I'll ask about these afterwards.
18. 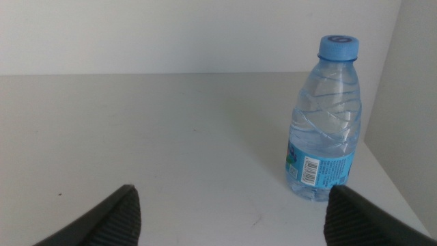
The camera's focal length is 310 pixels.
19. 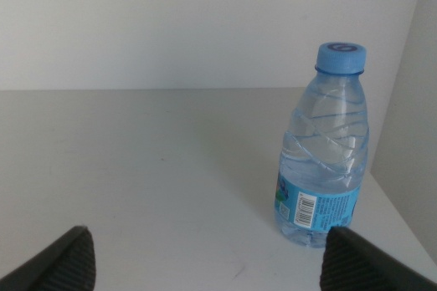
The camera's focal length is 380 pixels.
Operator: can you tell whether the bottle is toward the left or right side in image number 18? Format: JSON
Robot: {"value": "right"}
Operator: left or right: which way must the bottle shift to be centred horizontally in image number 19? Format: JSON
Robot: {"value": "left"}
